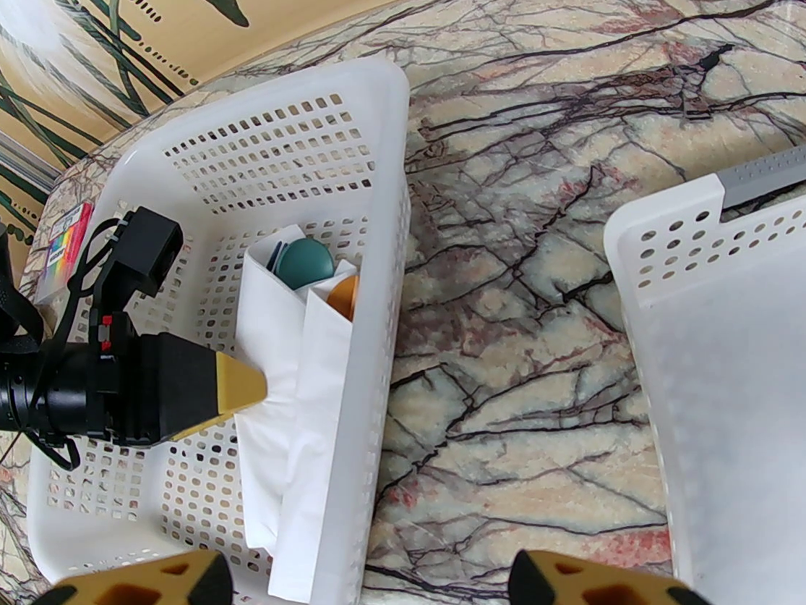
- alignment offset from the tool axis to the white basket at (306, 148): left 5 cm, up 3 cm
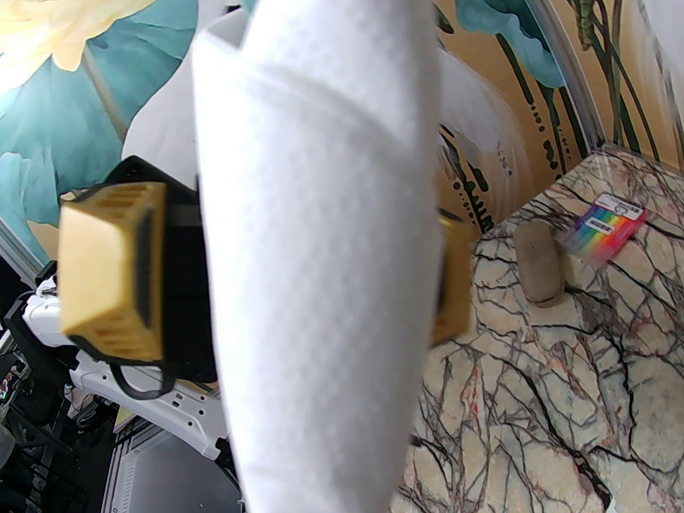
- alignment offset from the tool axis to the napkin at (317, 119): left 0 cm, up 8 cm
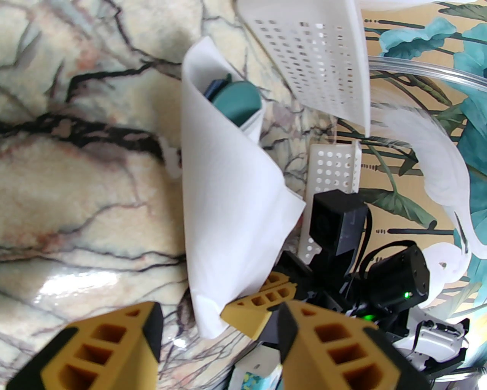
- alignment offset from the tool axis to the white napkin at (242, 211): right 2 cm, up 1 cm
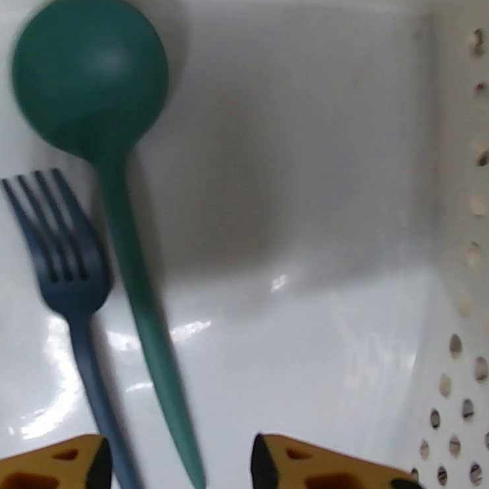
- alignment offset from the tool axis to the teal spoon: left 3 cm, up 7 cm
